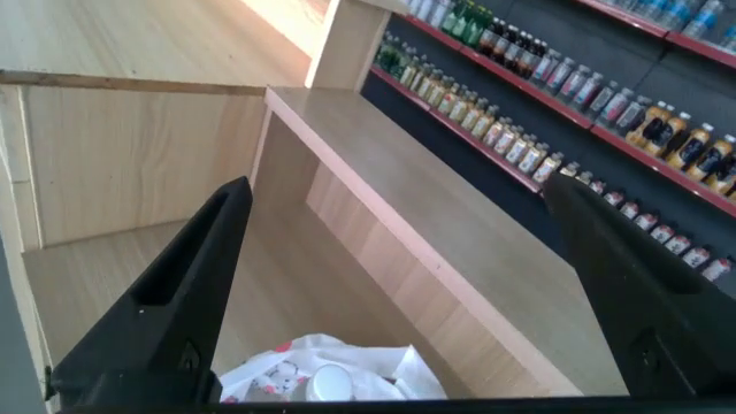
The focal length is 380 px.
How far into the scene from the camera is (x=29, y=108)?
0.39m

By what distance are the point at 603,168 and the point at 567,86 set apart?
416 millimetres

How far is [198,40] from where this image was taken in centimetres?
59.0

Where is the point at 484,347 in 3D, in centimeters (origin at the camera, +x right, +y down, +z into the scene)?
(16.8, 19.7, 50.5)

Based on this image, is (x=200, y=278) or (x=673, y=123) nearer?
(x=200, y=278)

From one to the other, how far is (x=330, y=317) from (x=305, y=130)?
0.28 meters

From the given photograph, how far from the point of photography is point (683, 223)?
1518 millimetres

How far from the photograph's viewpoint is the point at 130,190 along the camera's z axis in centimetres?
51.8

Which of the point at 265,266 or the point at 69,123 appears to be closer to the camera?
the point at 69,123

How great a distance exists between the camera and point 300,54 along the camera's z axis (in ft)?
2.34

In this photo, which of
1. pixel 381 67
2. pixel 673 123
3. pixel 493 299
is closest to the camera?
pixel 493 299

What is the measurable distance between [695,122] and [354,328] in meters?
1.63

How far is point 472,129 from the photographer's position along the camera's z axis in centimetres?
199.5

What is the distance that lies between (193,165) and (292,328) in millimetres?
281

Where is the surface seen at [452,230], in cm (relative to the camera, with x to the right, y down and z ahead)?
(10.0, 2.9, 41.3)

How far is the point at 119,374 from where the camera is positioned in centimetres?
6.0

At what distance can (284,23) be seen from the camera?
776mm

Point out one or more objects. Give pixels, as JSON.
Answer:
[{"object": "bag", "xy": [311, 362]}]
